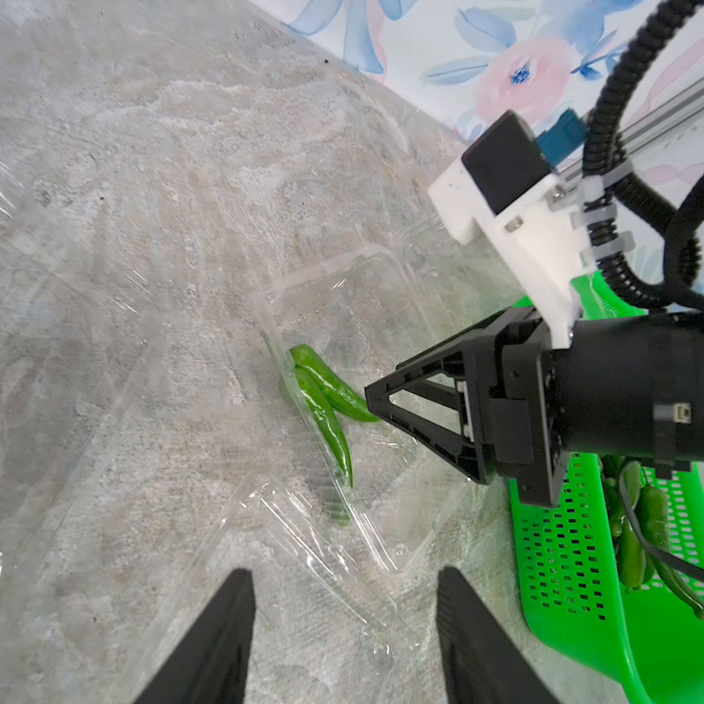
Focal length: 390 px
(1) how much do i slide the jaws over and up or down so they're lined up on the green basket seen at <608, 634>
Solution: Right: 18.2 cm; down: 19.6 cm
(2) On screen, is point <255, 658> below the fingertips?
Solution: Yes
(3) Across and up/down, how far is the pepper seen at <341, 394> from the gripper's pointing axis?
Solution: Left: 0.4 cm; down: 5.3 cm
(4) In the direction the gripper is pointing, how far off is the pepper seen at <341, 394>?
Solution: 16.5 cm
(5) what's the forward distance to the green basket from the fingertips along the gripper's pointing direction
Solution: 10.0 cm
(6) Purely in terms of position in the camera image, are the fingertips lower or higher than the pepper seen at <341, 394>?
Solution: Lower
